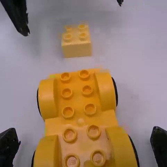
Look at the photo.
Quick check: width of the pale yellow two-by-two brick at pixel column 76, row 45, in centimetres? Just the number. -> 3.2
Depth of the pale yellow two-by-two brick at pixel column 76, row 45 from the viewer, in centimetres? Just the number. -> 14.6
